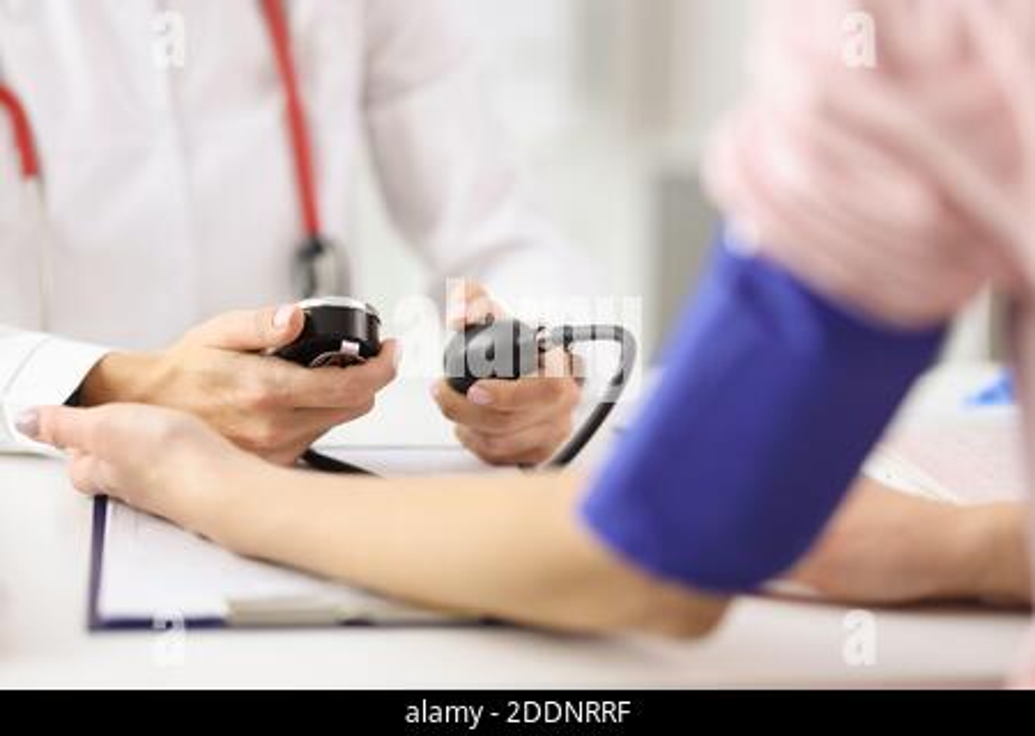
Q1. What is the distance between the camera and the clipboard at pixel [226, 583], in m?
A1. ~1.202 metres

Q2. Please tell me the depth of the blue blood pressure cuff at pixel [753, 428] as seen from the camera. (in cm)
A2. ~99.6 centimetres

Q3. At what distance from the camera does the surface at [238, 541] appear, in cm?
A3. ~122.4 centimetres

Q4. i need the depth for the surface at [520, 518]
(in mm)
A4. ~1102 millimetres

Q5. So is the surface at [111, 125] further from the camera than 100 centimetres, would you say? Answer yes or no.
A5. Yes

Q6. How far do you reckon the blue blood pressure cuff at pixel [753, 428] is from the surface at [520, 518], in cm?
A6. ~15.1 centimetres

